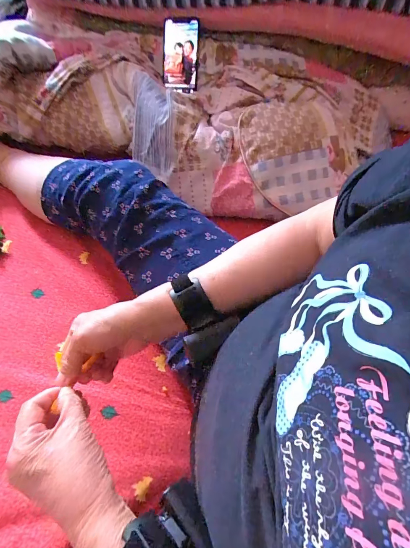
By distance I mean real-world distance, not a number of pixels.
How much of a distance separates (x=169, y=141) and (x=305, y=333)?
0.438 m

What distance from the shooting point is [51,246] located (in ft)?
1.786

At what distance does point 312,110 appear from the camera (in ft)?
1.656

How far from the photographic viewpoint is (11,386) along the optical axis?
43.5 cm

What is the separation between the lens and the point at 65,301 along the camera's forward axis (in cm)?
49.7

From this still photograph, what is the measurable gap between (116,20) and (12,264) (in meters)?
0.510

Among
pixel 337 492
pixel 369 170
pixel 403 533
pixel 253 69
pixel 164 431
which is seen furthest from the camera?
pixel 253 69

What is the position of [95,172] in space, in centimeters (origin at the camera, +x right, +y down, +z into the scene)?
(-17.0, -15.7, 46.1)

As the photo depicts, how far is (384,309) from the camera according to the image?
15.8 centimetres

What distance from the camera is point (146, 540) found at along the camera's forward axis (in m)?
0.223

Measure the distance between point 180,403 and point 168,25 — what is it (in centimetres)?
67.7

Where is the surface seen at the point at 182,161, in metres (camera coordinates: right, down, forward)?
(-0.041, -0.200, 0.530)

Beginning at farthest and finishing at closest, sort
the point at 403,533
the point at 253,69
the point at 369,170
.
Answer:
the point at 253,69, the point at 369,170, the point at 403,533

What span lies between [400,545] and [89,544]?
0.215 metres

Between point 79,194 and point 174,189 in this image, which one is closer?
point 79,194

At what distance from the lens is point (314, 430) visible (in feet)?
0.526

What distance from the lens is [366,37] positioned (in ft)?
1.699

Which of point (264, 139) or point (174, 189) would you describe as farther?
point (174, 189)

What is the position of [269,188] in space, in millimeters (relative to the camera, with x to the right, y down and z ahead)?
(111, -147, 515)

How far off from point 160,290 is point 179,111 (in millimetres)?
351

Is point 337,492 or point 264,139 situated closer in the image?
point 337,492

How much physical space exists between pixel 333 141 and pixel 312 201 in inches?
4.15

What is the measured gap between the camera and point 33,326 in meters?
0.479
